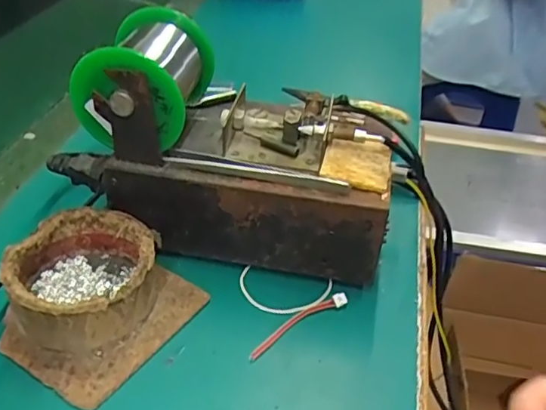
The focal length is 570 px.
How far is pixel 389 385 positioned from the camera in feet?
1.08

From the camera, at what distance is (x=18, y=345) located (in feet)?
1.05

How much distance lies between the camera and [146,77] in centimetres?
31.8

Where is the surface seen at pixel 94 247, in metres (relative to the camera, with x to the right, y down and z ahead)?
(-0.119, 0.028, 0.375)

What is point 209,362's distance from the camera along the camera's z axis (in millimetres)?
325

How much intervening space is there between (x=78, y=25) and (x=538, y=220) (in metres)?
0.94

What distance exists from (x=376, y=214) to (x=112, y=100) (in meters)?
0.17

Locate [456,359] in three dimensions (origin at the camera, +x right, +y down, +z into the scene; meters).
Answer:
(0.351, 0.296, 1.093)

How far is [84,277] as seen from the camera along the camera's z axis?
0.35 m

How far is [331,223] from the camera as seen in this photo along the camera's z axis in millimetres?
345

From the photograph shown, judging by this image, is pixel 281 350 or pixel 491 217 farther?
pixel 491 217

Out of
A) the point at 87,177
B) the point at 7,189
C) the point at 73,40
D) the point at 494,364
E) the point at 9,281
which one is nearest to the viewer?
the point at 9,281

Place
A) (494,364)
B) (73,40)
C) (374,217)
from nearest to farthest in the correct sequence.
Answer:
(374,217) → (73,40) → (494,364)

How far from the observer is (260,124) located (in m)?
0.38

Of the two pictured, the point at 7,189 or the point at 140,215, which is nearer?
the point at 140,215

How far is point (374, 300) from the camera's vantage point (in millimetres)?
370

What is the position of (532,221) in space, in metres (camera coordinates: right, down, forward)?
(0.524, 0.033, 1.154)

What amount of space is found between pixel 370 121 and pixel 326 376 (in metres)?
0.18

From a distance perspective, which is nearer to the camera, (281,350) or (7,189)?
(281,350)

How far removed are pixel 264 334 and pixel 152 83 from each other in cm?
16.2

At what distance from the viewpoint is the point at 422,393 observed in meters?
0.32

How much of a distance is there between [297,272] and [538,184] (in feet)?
3.33

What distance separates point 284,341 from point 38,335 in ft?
0.46
